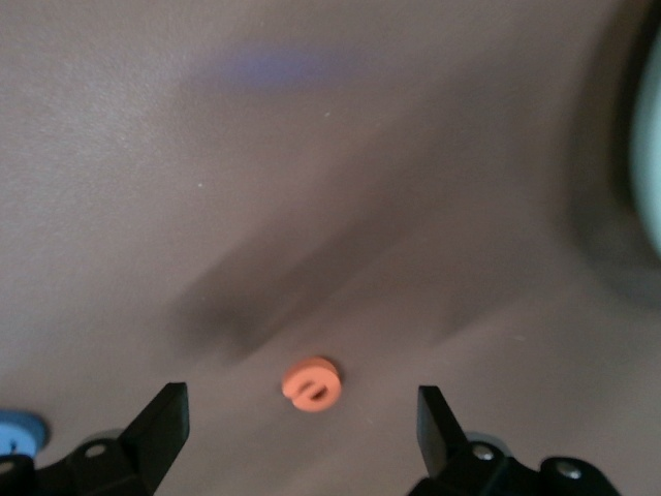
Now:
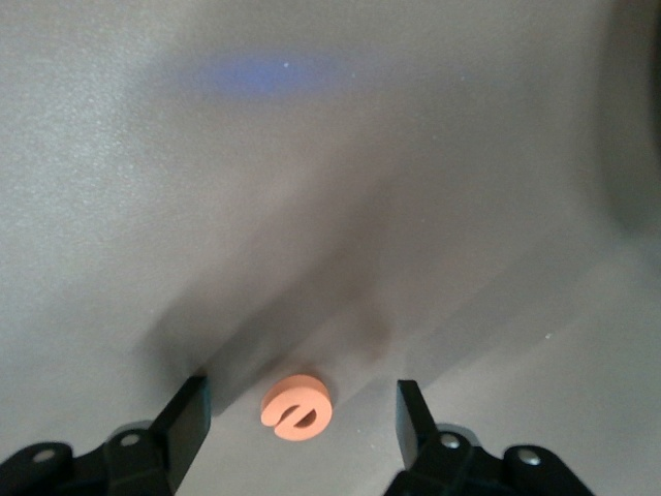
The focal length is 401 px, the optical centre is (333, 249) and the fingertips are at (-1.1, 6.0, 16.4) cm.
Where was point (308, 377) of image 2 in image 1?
[321, 359]
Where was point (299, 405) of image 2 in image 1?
[314, 382]
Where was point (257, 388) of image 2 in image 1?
[280, 365]
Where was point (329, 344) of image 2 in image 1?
[341, 333]
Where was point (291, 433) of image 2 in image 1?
[306, 405]
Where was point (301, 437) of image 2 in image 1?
[314, 409]
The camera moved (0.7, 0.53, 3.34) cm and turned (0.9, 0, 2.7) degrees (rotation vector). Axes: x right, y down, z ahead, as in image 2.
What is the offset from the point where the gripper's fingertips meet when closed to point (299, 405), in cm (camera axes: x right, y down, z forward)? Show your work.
Same point in image 1: (314, 382)
Lens distortion: small
Without the rotation = (314, 382) rotated by (-0.9, 0, -2.7) degrees = (320, 390)
Disparity in x = 320 - 299 = 21 px
Pixels from centre = 320 - 333 = -13 px
Depth = (focal length × move right - pixels from centre × move ahead) / disparity = (401 × 0.7 - (-13) × 3.34) / 21 = (280.7 - (-43.42)) / 21 = 324.12 / 21 = 15.4 cm
Right of the camera = (x - centre x) × depth / focal length = (299 - 333) × 15.4 / 401 = -1.3 cm
Down from the camera = (y - centre y) × depth / focal length = (405 - 249) × 15.4 / 401 = 6.0 cm
From the fingertips = (right, down, depth) - fingertips = (-1.3, 6.0, 15.4) - (-1.1, 6.0, 16.4) = (-0.2, 0.0, -1.0) cm
Between the fingers? yes
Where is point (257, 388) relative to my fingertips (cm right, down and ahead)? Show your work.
Same point in image 1: (280, 365)
Lens distortion: small
Without the rotation = (280, 365) rotated by (-0.9, 0, -2.7) degrees = (285, 374)
Disparity in x = 285 - 257 = 28 px
Pixels from centre = 285 - 333 = -48 px
Depth = (focal length × move right - pixels from centre × move ahead) / disparity = (401 × 0.7 - (-48) × 3.34) / 28 = (280.7 - (-160.32)) / 28 = 441.02 / 28 = 15.8 cm
Right of the camera = (x - centre x) × depth / focal length = (257 - 333) × 15.8 / 401 = -3.0 cm
Down from the camera = (y - centre y) × depth / focal length = (388 - 249) × 15.8 / 401 = 5.5 cm
From the fingertips = (right, down, depth) - fingertips = (-3.0, 5.5, 15.8) - (-1.1, 6.0, 16.4) = (-1.9, -0.5, -0.6) cm
Between the fingers? yes
